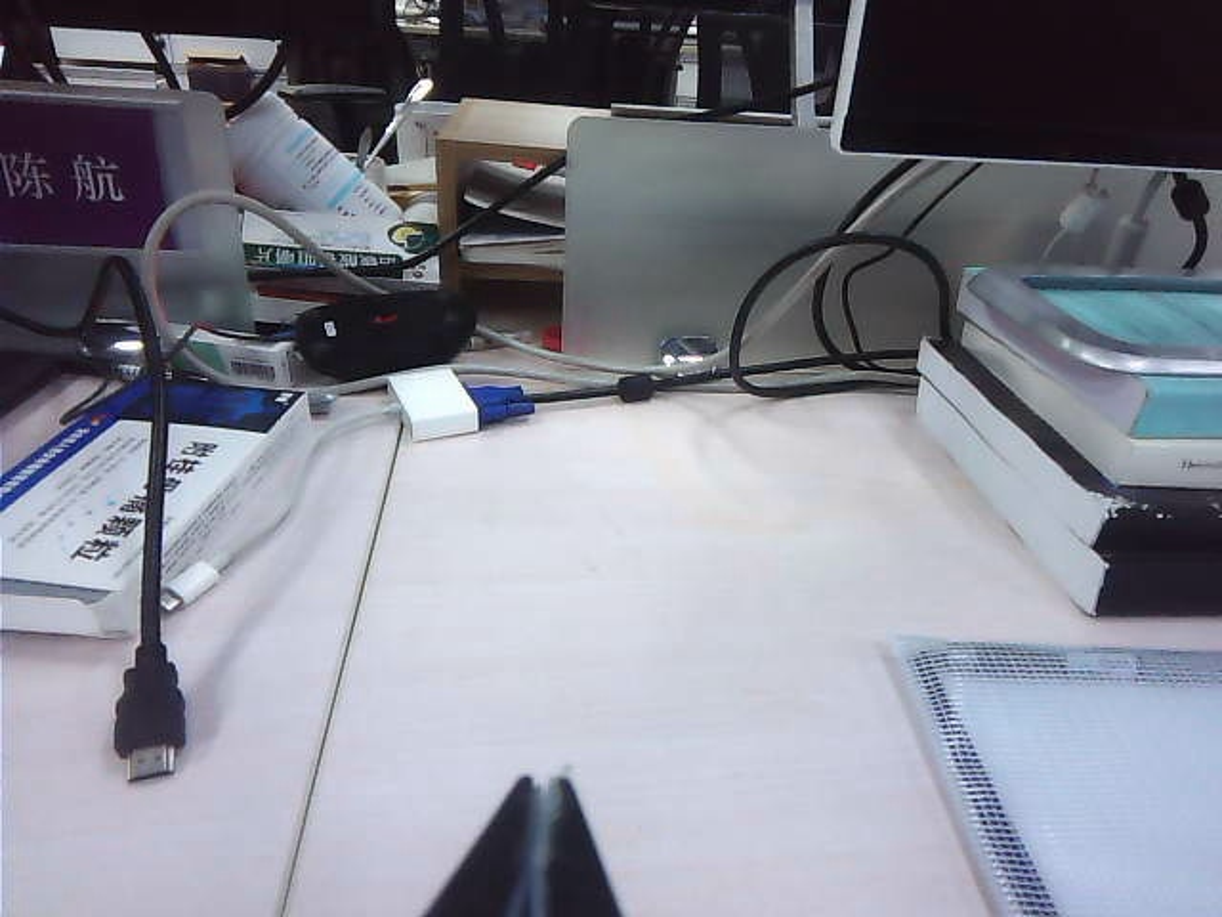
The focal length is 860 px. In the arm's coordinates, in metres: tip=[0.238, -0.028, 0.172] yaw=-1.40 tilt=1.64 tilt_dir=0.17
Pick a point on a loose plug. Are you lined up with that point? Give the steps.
Loose plug: at (146, 726)
Spot straight below the gripper: below the picture
Error right in the picture ≈ -0.142 m
Error up in the picture ≈ 0.148 m
Picture right, in the arm's axes = (cos(yaw), sin(yaw)) = (cos(-1.40), sin(-1.40)) = (0.170, -0.985)
Picture up, in the arm's axes = (-sin(yaw), cos(yaw)) = (0.985, 0.170)
Move = error right * picture right + error up * picture up = -0.142 * (0.170, -0.985) + 0.148 * (0.985, 0.170) = (0.122, 0.165) m
Target = tip + move = (0.238, -0.028) + (0.122, 0.165) = (0.360, 0.137) m
Length of the move = sqrt(0.122^2 + 0.165^2) = 0.205 m
Lined up (within 0.02 m)? 0.205 >= 0.02, so no
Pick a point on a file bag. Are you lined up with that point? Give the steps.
File bag: at (1098, 767)
Spot straight below the gripper: below the picture
Error right in the picture ≈ 0.180 m
Error up in the picture ≈ 0.164 m
Picture right, in the arm's axes = (cos(yaw), sin(yaw)) = (cos(-1.40), sin(-1.40)) = (0.170, -0.985)
Picture up, in the arm's axes = (-sin(yaw), cos(yaw)) = (0.985, 0.170)
Move = error right * picture right + error up * picture up = 0.180 * (0.170, -0.985) + 0.164 * (0.985, 0.170) = (0.192, -0.149) m
Target = tip + move = (0.238, -0.028) + (0.192, -0.149) = (0.430, -0.177) m
Length of the move = sqrt(0.192^2 + (-0.149)^2) = 0.243 m
Lined up (within 0.02 m)? 0.243 >= 0.02, so no
